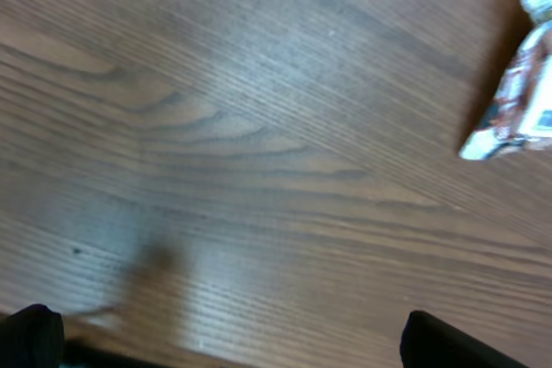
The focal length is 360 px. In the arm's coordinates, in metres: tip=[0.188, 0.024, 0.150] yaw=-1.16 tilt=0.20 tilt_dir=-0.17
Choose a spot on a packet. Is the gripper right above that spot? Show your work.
Packet: pixel (530, 122)
Spot straight below the gripper: (201, 182)
Error right in the picture: about 0.217 m
Error up in the picture: about 0.044 m
Picture right, in the arm's axes = (cos(yaw), sin(yaw)) = (cos(-1.16), sin(-1.16)) = (0.399, -0.917)
Picture up, in the arm's axes = (-sin(yaw), cos(yaw)) = (0.917, 0.399)
Move = error right * picture right + error up * picture up = 0.217 * (0.399, -0.917) + 0.044 * (0.917, 0.399) = (0.127, -0.181) m
Goal = tip + move = (0.188, 0.024) + (0.127, -0.181) = (0.315, -0.157) m
Length of the move = sqrt(0.127^2 + (-0.181)^2) = 0.221 m
Lined up (within 0.02 m)? 0.221 >= 0.02, so no
